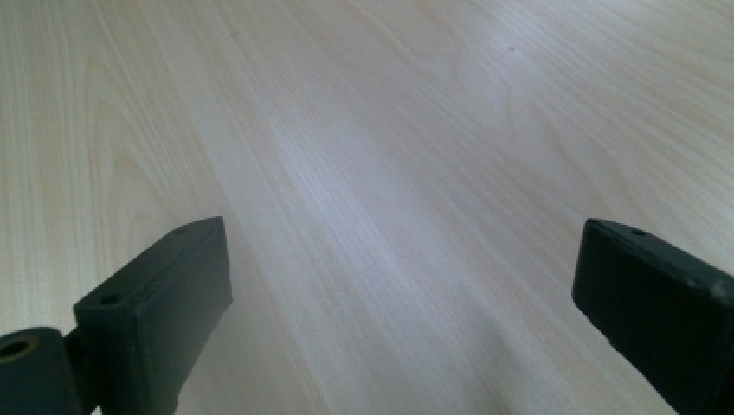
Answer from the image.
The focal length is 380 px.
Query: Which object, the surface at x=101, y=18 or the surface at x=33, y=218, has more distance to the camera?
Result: surface at x=101, y=18
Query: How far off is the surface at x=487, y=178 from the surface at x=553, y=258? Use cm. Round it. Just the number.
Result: 4
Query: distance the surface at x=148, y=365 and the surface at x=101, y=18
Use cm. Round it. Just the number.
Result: 26
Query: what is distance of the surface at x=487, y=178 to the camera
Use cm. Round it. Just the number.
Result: 16
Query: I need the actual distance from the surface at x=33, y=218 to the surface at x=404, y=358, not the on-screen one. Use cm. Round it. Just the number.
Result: 17
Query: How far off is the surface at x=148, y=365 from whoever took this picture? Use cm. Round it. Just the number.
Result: 6
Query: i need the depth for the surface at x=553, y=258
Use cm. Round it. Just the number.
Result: 14
